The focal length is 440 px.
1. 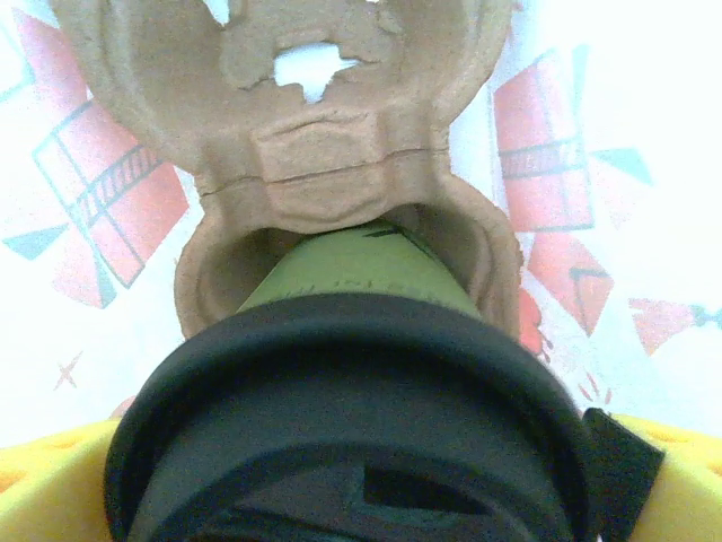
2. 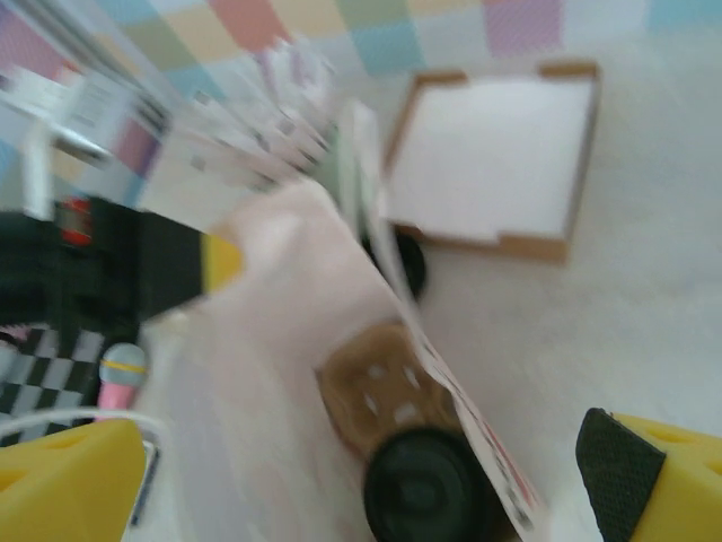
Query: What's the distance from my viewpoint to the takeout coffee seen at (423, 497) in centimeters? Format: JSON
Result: {"estimate_cm": 27.8}
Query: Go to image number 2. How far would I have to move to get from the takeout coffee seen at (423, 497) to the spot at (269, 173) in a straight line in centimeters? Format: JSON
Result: {"estimate_cm": 27.7}
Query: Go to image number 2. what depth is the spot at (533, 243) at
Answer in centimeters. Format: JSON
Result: {"estimate_cm": 41.4}
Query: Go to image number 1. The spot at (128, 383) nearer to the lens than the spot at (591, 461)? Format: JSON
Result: {"estimate": false}
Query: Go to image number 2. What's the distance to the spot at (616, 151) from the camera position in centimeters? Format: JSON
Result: {"estimate_cm": 46.8}
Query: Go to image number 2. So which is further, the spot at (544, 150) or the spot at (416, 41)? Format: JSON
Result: {"estimate": "spot at (416, 41)"}
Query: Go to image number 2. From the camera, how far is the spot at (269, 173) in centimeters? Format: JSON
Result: {"estimate_cm": 38.3}
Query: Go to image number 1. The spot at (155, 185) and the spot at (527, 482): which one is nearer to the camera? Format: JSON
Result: {"estimate": "spot at (527, 482)"}
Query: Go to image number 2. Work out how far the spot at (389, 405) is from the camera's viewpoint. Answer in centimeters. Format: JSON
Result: {"estimate_cm": 42.1}
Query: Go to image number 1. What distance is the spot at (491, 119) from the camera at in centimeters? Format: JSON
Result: {"estimate_cm": 16.2}
